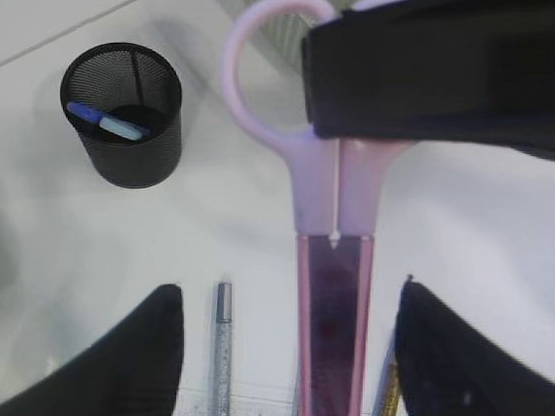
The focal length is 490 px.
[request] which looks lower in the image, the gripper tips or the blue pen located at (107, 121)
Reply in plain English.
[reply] The gripper tips are lower in the image.
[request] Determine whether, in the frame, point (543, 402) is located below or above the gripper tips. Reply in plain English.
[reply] Point (543, 402) appears below the gripper tips in the frame.
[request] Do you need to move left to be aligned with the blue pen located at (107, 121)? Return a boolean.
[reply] true
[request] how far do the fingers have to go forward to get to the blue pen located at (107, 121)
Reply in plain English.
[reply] 0.227 metres.
